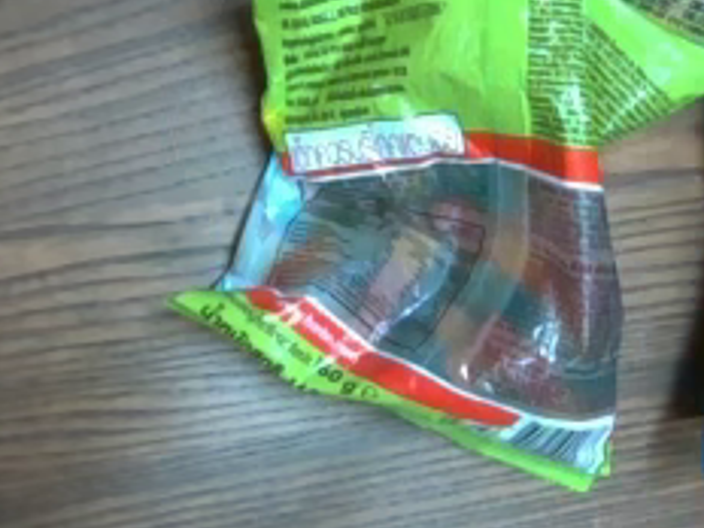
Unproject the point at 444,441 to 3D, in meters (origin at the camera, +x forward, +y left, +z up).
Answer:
(0.298, -0.028, -0.054)

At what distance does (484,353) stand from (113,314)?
106mm

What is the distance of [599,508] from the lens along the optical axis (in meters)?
0.304

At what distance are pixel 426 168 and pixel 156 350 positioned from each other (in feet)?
0.307

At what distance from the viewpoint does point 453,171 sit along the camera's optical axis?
27.1cm

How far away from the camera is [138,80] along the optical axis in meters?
0.292

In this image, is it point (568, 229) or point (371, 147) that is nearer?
point (568, 229)

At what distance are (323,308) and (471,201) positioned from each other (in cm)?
5.1

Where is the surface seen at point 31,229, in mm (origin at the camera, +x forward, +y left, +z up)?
(283, 91, 10)

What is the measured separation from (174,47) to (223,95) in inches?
0.78

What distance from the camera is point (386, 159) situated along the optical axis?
0.276 meters

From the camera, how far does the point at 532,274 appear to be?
0.871ft

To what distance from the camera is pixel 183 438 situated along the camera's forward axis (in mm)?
285

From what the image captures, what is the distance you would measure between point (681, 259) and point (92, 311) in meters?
0.184

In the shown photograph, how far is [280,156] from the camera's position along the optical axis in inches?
11.35

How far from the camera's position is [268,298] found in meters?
0.260

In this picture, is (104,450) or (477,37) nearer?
(477,37)

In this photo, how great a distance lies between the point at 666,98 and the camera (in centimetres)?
25.5

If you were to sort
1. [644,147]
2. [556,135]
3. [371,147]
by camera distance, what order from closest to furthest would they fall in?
[556,135] → [371,147] → [644,147]

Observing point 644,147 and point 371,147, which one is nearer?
point 371,147

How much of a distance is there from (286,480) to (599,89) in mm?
141

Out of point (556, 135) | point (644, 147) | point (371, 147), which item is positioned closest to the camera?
point (556, 135)

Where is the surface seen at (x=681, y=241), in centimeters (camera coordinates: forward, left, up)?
(31.7, -10.6, 0.7)
